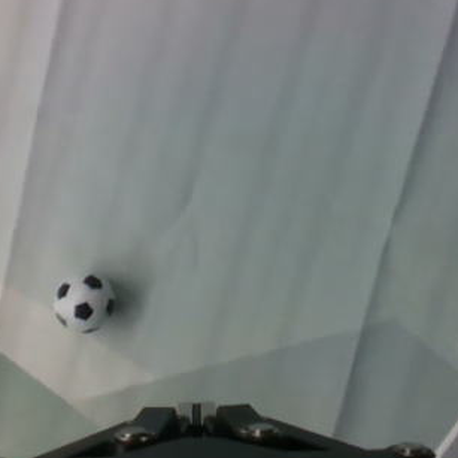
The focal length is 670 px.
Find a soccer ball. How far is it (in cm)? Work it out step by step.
Pixel: (82, 305)
Endpoints: (55, 313), (114, 297)
Size in the image = √((114 - 55)² + (313 - 297)²) = 61 px
Physical size ≈ 3.6 cm
Depth = focal length × physical size / size in the image = 670 × 3.6 / 61 = 39.5 cm
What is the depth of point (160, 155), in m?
0.392
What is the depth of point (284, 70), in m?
0.382
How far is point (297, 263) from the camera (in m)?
0.393
